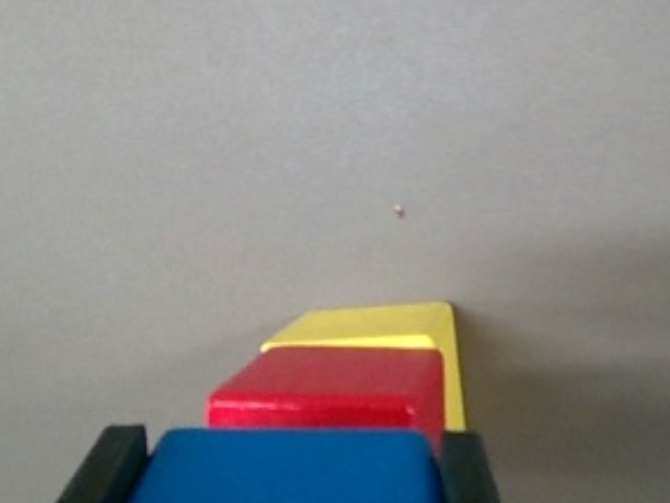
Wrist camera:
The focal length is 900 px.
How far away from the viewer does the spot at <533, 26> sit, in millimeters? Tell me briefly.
The camera sees the spot at <533, 26> at a depth of 274 millimeters.
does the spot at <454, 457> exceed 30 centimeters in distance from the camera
no
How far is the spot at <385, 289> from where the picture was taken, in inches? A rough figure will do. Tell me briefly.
Along the camera's viewing axis, the spot at <385, 289> is 12 inches out.
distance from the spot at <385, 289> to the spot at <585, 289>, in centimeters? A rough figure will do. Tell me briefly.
Measured in 3D, the distance from the spot at <385, 289> to the spot at <585, 289> is 6 centimeters.
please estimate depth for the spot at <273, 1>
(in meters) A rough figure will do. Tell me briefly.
The range from the camera to the spot at <273, 1> is 0.29 meters.
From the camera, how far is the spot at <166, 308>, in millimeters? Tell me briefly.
From the lens, the spot at <166, 308> is about 318 millimeters away.
